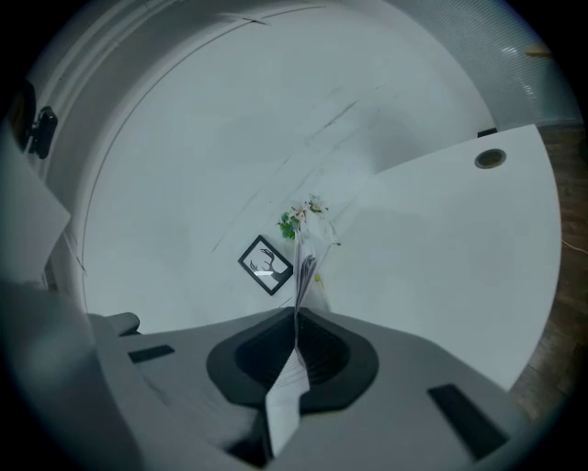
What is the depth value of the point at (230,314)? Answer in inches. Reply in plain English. Along the camera's viewing axis, the point at (230,314) is 23.6 in out.
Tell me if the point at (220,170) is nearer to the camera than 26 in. Yes.
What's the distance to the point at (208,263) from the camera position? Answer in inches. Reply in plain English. The photo places the point at (208,263) at a depth of 21.9 in.
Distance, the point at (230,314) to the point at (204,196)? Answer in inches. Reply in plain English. The segment joining the point at (230,314) and the point at (204,196) has a length of 22.2 in.
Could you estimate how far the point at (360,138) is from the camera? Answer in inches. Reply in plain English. As far as I can tell, the point at (360,138) is 20.6 in from the camera.
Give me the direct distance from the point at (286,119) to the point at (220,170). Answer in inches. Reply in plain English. The point at (220,170) lies at a distance from the point at (286,119) of about 14.0 in.
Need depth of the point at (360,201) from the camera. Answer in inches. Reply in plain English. The scene depth at the point at (360,201) is 19.5 in.
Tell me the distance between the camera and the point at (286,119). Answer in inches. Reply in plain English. The estimated depth of the point at (286,119) from the camera is 19.2 in.
